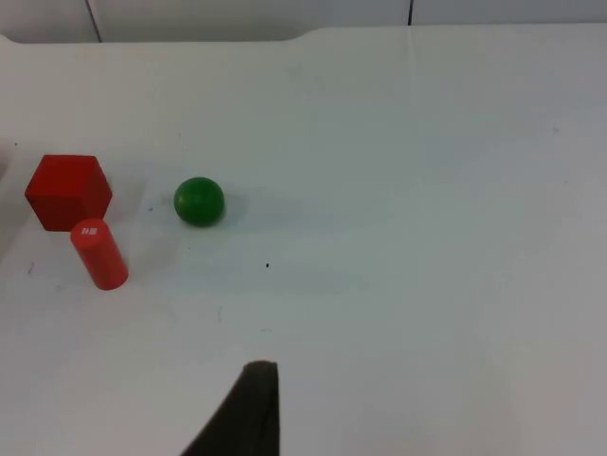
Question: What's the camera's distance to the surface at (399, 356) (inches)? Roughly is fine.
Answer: 17 in

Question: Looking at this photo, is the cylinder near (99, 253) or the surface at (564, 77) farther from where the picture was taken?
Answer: the surface at (564, 77)

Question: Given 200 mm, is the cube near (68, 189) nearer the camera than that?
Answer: no

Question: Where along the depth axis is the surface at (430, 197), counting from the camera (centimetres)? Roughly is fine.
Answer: 53 cm

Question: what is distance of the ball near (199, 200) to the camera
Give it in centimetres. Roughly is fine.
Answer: 50 cm

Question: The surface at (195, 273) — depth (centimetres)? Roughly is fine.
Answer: 49 cm

